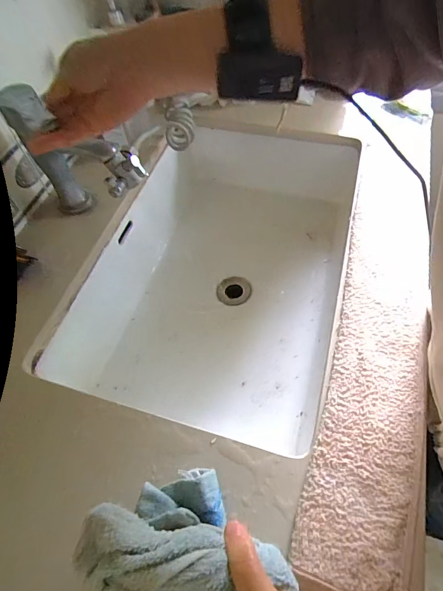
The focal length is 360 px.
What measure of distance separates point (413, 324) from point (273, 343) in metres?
0.21

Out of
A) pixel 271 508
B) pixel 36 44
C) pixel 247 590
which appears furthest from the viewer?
pixel 36 44

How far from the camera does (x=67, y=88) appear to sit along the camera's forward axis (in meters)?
0.34

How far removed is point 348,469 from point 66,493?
26.9cm

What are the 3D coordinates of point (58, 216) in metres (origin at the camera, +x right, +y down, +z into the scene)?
(-0.251, -0.121, 0.554)

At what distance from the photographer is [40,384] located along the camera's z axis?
0.41 m

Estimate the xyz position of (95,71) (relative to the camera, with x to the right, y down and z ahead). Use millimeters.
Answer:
(-113, -201, 320)

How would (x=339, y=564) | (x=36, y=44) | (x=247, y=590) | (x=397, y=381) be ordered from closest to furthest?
1. (x=247, y=590)
2. (x=339, y=564)
3. (x=397, y=381)
4. (x=36, y=44)

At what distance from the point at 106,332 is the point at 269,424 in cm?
28.5

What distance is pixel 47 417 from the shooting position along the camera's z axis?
393 millimetres

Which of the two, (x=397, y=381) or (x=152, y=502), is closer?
(x=152, y=502)

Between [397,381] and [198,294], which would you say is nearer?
[397,381]

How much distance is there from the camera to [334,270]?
606mm

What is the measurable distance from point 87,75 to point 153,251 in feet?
1.10

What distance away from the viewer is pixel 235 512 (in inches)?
12.91

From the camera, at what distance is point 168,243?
646 mm

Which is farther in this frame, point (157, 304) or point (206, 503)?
point (157, 304)

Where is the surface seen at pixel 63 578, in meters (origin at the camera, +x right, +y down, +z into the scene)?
(-0.131, 0.235, 0.303)

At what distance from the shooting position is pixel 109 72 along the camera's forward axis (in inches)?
12.61

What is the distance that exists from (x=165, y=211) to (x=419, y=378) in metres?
0.48

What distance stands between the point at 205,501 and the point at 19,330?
1.041 ft

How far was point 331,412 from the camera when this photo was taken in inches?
14.11

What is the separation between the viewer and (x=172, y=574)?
227mm
